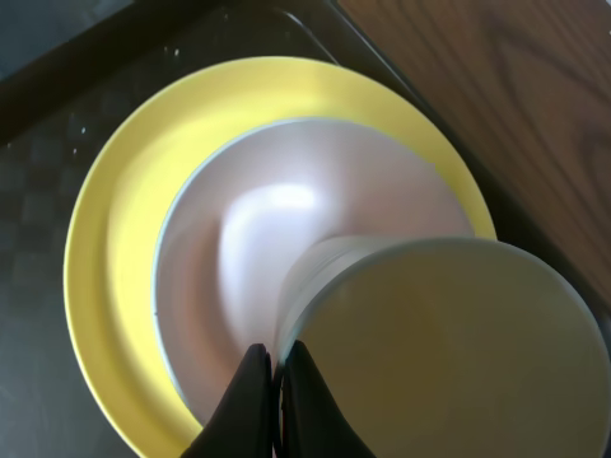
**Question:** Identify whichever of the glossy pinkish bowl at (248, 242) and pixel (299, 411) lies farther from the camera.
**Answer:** The glossy pinkish bowl at (248, 242), by depth.

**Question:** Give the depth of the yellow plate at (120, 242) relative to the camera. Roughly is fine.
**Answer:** About 159 millimetres.

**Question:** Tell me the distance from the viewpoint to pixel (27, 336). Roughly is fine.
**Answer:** Its depth is about 147 millimetres.

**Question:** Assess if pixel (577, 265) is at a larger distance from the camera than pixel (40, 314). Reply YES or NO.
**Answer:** YES

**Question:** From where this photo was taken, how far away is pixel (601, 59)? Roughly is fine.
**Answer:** Its depth is about 291 millimetres.

